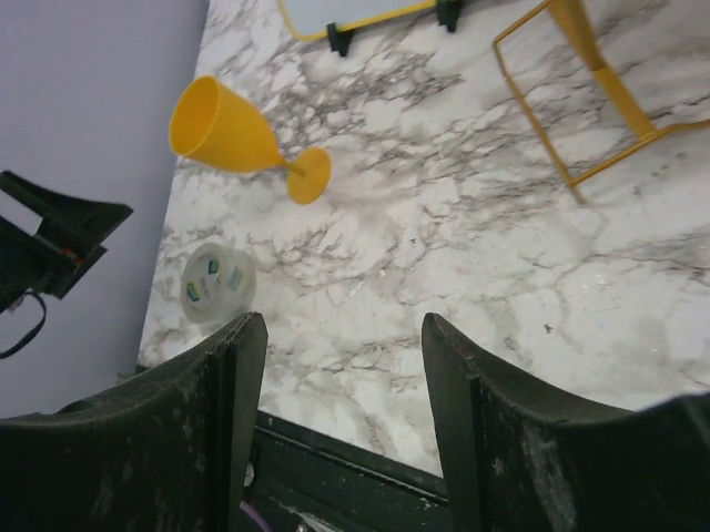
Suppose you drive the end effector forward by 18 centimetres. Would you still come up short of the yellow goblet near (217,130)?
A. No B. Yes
B
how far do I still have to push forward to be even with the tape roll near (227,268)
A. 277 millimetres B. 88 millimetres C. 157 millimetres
A
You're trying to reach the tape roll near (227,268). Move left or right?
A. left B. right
A
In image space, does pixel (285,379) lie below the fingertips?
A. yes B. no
A
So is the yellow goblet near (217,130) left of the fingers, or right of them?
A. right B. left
B
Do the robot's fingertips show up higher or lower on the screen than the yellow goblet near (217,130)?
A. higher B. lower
B
